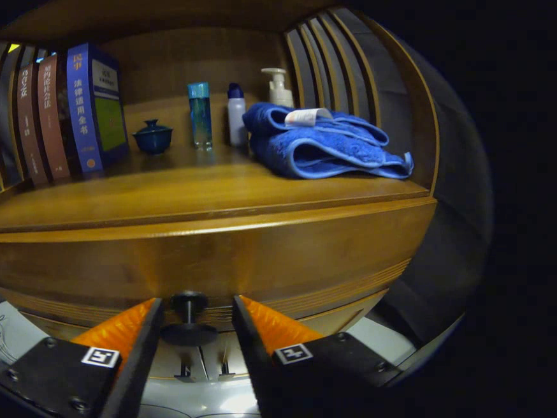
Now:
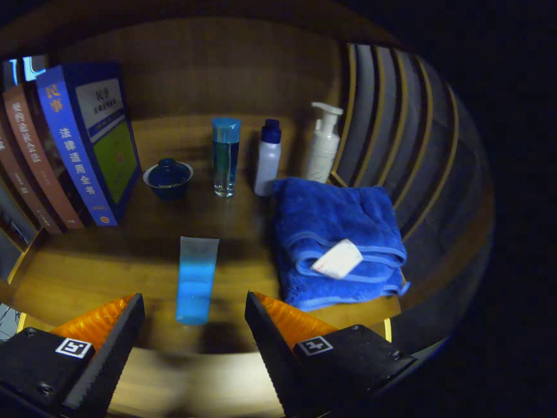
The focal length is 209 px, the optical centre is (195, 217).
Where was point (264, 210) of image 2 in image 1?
[243, 152]
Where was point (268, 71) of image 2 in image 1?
[226, 61]
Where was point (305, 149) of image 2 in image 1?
hidden
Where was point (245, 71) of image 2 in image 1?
[208, 63]
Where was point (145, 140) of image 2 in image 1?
[133, 119]
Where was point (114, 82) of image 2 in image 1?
[114, 72]
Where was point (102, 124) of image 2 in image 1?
[103, 90]
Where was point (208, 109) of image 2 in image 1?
[184, 93]
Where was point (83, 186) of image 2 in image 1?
[79, 127]
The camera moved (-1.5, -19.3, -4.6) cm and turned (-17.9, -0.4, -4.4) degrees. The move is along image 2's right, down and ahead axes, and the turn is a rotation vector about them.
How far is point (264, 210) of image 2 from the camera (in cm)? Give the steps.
Match in image 1: (243, 152)
Lens distortion: too large to triangulate
Estimated depth ~ 31.2 cm
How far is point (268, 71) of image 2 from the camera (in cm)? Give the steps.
Match in image 1: (226, 61)
Lens distortion: too large to triangulate
Estimated depth ~ 23.6 cm
